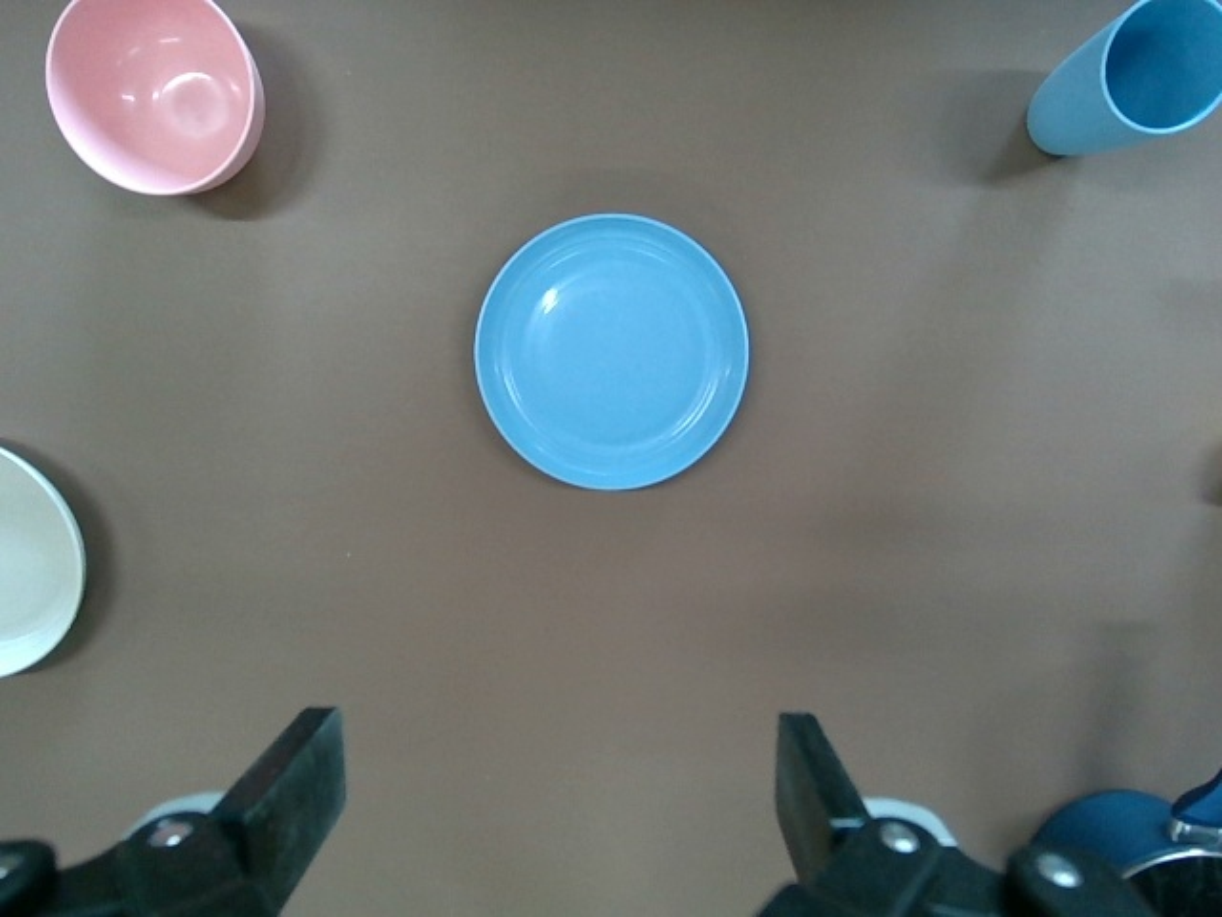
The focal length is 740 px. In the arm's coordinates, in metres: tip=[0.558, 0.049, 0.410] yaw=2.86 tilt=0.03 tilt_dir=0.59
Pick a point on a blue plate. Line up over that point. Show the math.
Blue plate: pixel (611, 350)
Where the gripper would land: (605, 468)
Gap right in the picture: about 0.006 m
Gap up in the picture: about 0.088 m
Picture right, in the arm's axes = (cos(yaw), sin(yaw)) = (cos(2.86), sin(2.86)) = (-0.961, 0.278)
Picture up, in the arm's axes = (-sin(yaw), cos(yaw)) = (-0.278, -0.961)
Move = gap right * picture right + gap up * picture up = 0.006 * (-0.961, 0.278) + 0.088 * (-0.278, -0.961) = (-0.030, -0.083) m
Target = tip + move = (0.558, 0.049) + (-0.030, -0.083) = (0.528, -0.034) m
Distance to move = sqrt((-0.030)^2 + (-0.083)^2) = 0.088 m
Lined up to begin with (within 0.02 m)? 0.088 >= 0.02, so no
